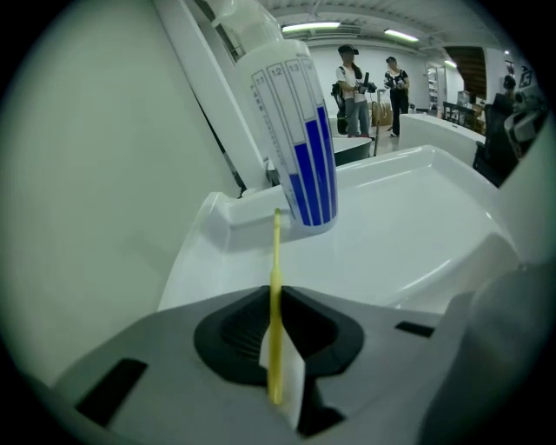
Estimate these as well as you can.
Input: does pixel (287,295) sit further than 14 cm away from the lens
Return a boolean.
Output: false
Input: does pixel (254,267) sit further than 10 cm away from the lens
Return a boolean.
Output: true
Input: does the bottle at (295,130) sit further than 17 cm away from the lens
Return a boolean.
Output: false
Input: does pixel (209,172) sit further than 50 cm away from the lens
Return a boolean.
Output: true
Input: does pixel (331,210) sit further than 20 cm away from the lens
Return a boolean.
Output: false
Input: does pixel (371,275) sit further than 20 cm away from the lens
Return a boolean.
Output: false
